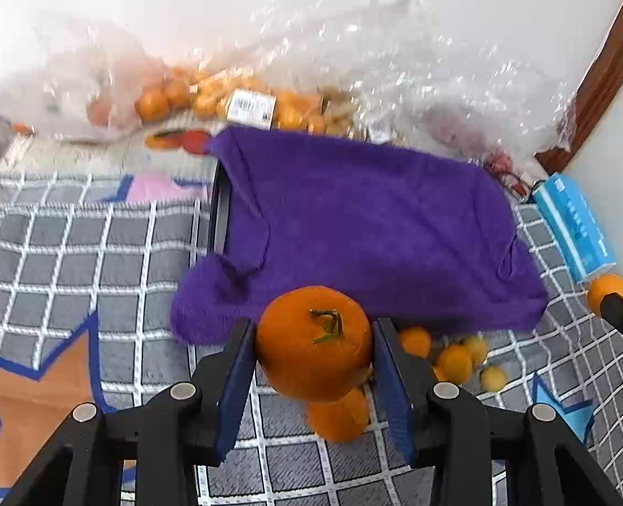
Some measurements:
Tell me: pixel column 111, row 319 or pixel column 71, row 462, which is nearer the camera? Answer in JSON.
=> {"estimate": "pixel column 71, row 462"}
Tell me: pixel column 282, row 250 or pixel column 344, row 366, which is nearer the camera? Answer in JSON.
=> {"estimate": "pixel column 344, row 366"}
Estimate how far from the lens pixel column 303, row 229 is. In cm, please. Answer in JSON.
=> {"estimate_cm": 30.3}
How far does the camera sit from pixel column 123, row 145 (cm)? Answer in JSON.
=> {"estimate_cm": 31.4}
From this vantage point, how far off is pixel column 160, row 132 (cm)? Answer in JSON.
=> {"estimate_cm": 34.0}
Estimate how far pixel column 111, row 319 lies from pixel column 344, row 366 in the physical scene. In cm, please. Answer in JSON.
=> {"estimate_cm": 19.4}
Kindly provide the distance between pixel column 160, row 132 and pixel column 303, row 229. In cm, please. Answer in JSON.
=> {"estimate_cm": 20.4}
